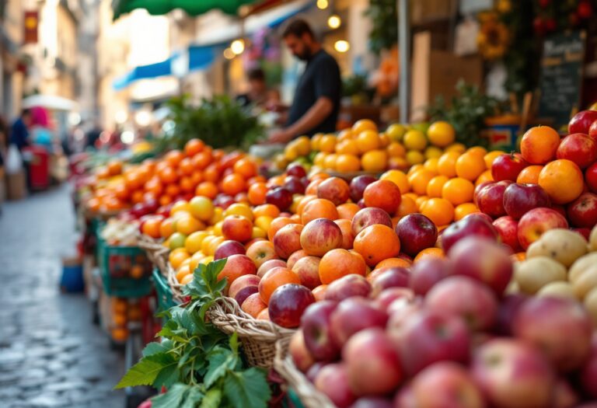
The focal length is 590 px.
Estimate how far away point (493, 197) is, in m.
2.40
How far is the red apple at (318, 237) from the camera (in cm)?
235.5
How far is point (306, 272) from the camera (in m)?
2.30
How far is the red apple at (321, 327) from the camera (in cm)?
153.6
